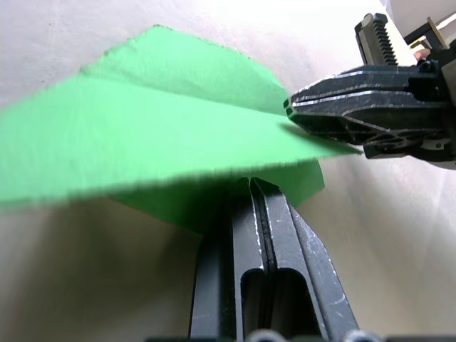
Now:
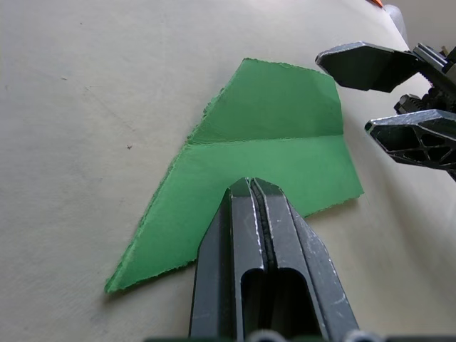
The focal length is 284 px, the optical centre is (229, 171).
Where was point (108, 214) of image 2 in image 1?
out of view
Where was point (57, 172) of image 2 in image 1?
out of view
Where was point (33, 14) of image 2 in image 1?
out of view
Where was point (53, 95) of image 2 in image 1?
out of view
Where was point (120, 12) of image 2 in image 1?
out of view
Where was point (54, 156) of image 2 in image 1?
out of view
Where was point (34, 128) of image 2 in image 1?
out of view
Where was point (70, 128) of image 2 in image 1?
out of view
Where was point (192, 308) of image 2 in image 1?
on the gripper
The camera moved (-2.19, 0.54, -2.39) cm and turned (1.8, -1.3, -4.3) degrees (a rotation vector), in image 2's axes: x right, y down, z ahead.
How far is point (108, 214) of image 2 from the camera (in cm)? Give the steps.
Same point in image 1: out of view, so can't triangulate
Depth by eye ≈ 7.6 cm
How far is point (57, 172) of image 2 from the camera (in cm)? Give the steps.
Same point in image 1: out of view, so can't triangulate
Depth by eye ≈ 7.3 cm
